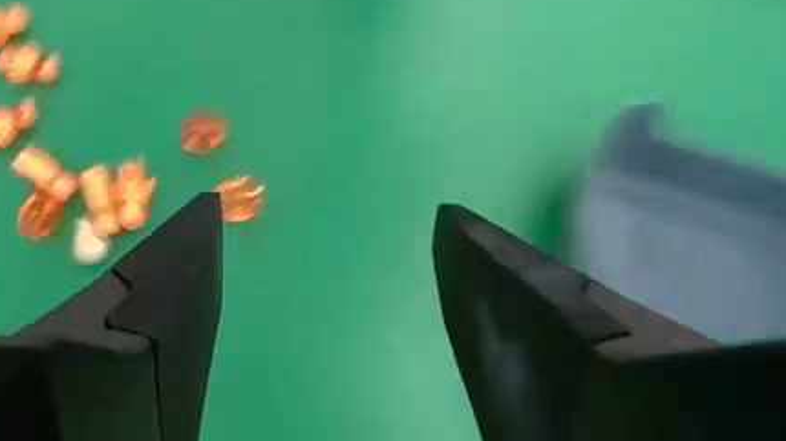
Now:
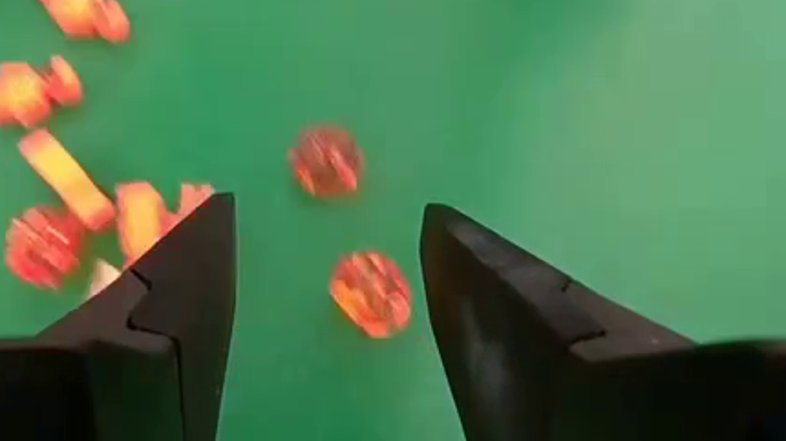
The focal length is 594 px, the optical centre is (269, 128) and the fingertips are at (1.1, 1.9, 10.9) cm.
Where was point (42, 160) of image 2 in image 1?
[27, 167]
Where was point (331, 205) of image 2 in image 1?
[211, 155]
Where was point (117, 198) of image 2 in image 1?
[80, 180]
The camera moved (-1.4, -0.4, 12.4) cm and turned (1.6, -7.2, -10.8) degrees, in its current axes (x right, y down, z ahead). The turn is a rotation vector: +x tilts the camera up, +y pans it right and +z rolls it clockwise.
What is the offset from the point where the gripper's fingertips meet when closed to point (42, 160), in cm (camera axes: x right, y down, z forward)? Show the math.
In image 1: (27, 167)
Lens distortion: small
Corrected for the turn = (27, 167) rotated by (-1.6, 7.2, 10.8) degrees = (105, 144)
Shift in x = 105 − 42 = 63 px
Pixels from centre = 105 − 269 = -164 px
Depth = (focal length × move right − pixels from centre × move ahead) ÷ shift = (594 × (-1.4) − (-164) × 12.4) ÷ 63 = (-831.6 − (-2033.6)) ÷ 63 = 1202 ÷ 63 = 19.1 cm
Right of the camera = (x − centre x) × depth ÷ focal length = (42 − 269) × 19.1 ÷ 594 = -7.3 cm
Down from the camera = (y − centre y) × depth ÷ focal length = (160 − 128) × 19.1 ÷ 594 = 1.0 cm
Offset = (right, down, depth) − fingertips = (-7.3, 1.0, 19.1) − (1.1, 1.9, 10.9) = (-8.4, -0.9, 8.2) cm
Would the fingertips close on that exact spot? no
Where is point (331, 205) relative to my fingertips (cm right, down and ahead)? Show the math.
In image 1: (211, 155)
Lens distortion: small
Corrected for the turn = (211, 155) rotated by (-1.6, 7.2, 10.8) degrees = (280, 167)
Shift in x = 280 − 331 = -51 px
Pixels from centre = 280 − 269 = 11 px
Depth = (focal length × move right − pixels from centre × move ahead) ÷ shift = (594 × (-1.4) − 11 × 12.4) ÷ (-51) = (-831.6 − 136.4) ÷ (-51) = -968 ÷ (-51) = 19.0 cm
Right of the camera = (x − centre x) × depth ÷ focal length = (331 − 269) × 19.0 ÷ 594 = 2.0 cm
Down from the camera = (y − centre y) × depth ÷ focal length = (205 − 128) × 19.0 ÷ 594 = 2.5 cm
Offset = (right, down, depth) − fingertips = (2.0, 2.5, 19.0) − (1.1, 1.9, 10.9) = (0.9, 0.6, 8.1) cm
Would the fingertips close on that exact spot? no
